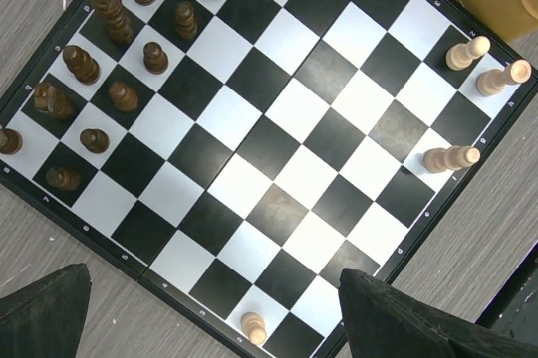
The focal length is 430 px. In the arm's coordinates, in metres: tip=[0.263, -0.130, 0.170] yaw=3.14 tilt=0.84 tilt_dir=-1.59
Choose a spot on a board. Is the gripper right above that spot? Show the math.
Board: pixel (259, 186)
Where the gripper would land: (209, 242)
Offset right in the picture ≈ 0.033 m
Offset up in the picture ≈ 0.037 m
Picture right, in the arm's axes = (cos(yaw), sin(yaw)) = (cos(3.14), sin(3.14)) = (-1.000, 0.002)
Picture up, in the arm's axes = (-sin(yaw), cos(yaw)) = (-0.002, -1.000)
Move = offset right * picture right + offset up * picture up = 0.033 * (-1.000, 0.002) + 0.037 * (-0.002, -1.000) = (-0.033, -0.037) m
Goal = tip + move = (0.263, -0.130) + (-0.033, -0.037) = (0.230, -0.167) m
Length of the move = sqrt((-0.033)^2 + (-0.037)^2) = 0.050 m
Lined up (within 0.02 m)? 0.050 >= 0.02, so no
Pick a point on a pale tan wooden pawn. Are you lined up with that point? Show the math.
Pale tan wooden pawn: pixel (514, 76)
Where the gripper would land: (209, 242)
Offset right in the picture ≈ 0.188 m
Offset up in the picture ≈ 0.104 m
Picture right, in the arm's axes = (cos(yaw), sin(yaw)) = (cos(3.14), sin(3.14)) = (-1.000, 0.002)
Picture up, in the arm's axes = (-sin(yaw), cos(yaw)) = (-0.002, -1.000)
Move = offset right * picture right + offset up * picture up = 0.188 * (-1.000, 0.002) + 0.104 * (-0.002, -1.000) = (-0.188, -0.104) m
Goal = tip + move = (0.263, -0.130) + (-0.188, -0.104) = (0.075, -0.234) m
Length of the move = sqrt((-0.188)^2 + (-0.104)^2) = 0.215 m
Lined up (within 0.02 m)? 0.215 >= 0.02, so no
